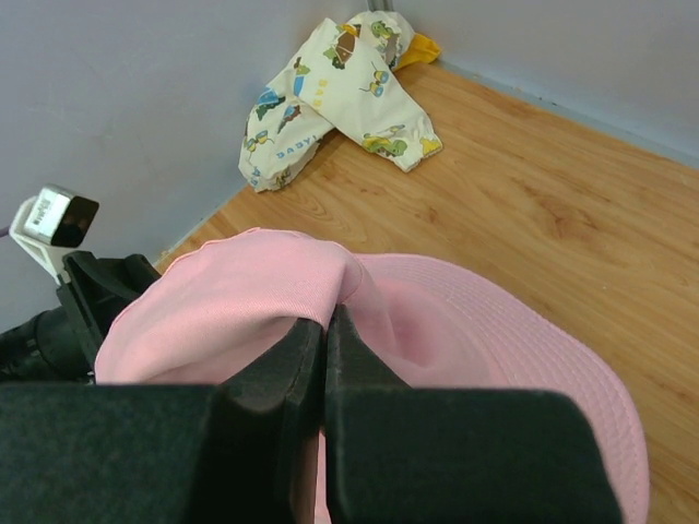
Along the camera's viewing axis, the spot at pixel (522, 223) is fifty-five centimetres out.
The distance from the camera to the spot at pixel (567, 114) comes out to sixty-three centimetres.
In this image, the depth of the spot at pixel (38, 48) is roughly forty-eight centimetres.
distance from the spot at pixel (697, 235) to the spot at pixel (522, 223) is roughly nineteen centimetres
